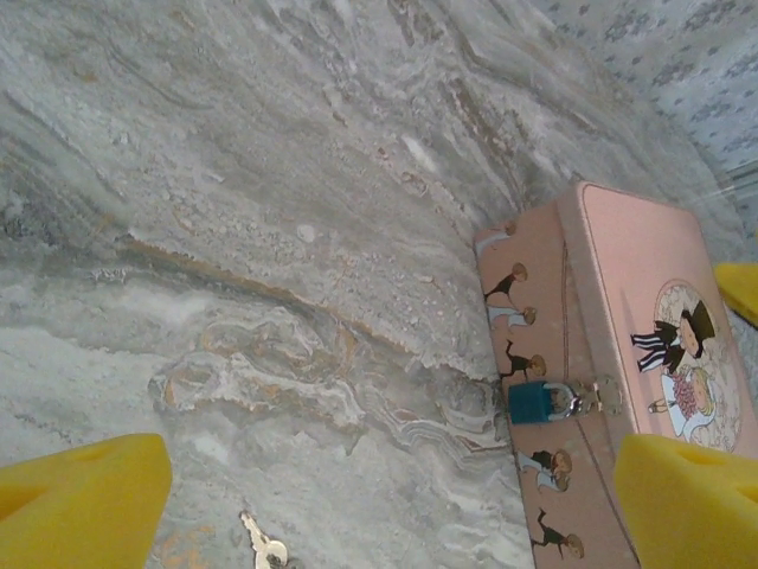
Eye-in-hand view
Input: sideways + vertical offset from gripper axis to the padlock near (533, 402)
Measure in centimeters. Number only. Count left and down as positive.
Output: -8.7, 11.3
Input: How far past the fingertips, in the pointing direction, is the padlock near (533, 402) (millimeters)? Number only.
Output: 155
